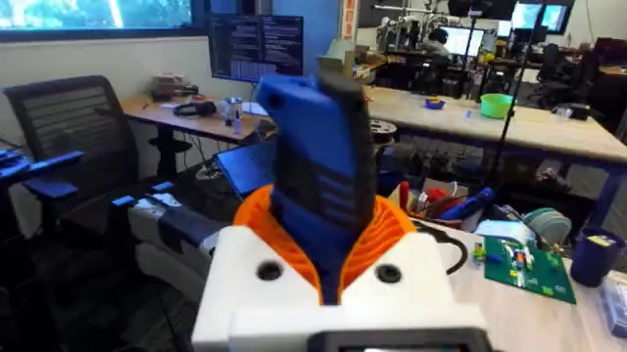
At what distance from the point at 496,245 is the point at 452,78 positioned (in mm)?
4387

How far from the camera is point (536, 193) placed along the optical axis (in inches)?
80.23

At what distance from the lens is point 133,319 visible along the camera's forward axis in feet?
5.49

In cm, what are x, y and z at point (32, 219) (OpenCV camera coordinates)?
(-166.4, 28.5, 208.7)

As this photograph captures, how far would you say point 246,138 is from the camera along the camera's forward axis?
1691 mm

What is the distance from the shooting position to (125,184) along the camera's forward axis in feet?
6.45

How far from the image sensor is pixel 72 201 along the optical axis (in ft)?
5.59

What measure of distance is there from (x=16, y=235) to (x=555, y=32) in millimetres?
7485

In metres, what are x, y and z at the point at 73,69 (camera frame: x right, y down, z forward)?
(-1.383, -0.575, 2.029)

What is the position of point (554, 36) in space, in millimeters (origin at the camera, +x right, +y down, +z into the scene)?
(4052, -2312, 6137)

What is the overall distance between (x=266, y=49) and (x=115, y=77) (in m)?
1.04

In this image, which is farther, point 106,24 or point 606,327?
point 106,24

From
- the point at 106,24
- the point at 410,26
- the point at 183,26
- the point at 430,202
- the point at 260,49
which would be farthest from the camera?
the point at 410,26

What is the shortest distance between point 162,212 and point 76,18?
2.19 m

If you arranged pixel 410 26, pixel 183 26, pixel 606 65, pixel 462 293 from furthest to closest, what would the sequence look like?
1. pixel 606 65
2. pixel 410 26
3. pixel 183 26
4. pixel 462 293

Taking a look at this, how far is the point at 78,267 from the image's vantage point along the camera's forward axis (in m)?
1.96

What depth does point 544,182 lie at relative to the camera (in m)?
2.21

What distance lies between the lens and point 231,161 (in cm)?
122.6

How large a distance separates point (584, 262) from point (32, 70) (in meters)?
2.41

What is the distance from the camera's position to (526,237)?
88.2 cm

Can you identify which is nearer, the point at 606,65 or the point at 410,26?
the point at 410,26

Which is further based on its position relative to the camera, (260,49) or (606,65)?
(606,65)

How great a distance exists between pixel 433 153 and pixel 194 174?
2001 mm
